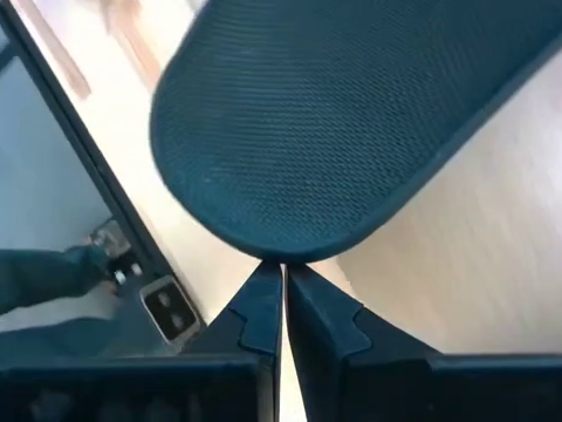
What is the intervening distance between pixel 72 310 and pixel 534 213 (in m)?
1.333

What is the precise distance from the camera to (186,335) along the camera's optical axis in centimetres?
26.7

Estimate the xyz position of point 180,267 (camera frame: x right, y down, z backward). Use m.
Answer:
(-0.080, 0.045, -0.299)

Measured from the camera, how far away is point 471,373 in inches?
1.43

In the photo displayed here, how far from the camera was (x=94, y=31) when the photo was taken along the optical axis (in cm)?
30.0

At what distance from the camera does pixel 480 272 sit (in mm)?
257

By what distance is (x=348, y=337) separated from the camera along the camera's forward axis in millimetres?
65

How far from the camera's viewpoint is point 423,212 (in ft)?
0.857

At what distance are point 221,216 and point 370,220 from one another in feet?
0.145

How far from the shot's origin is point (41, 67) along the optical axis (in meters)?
0.312

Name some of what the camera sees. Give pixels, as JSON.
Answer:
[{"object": "shelf", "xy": [350, 129]}]

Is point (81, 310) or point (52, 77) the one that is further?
point (81, 310)

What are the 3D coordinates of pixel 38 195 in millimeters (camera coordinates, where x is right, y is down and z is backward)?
(-861, -56, -1281)

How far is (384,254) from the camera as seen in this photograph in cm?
26.8

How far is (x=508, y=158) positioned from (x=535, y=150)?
1.5 centimetres

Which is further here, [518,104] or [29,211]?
[29,211]

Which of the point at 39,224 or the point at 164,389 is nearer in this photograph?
the point at 164,389

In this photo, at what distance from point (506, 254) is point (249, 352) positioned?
0.805ft
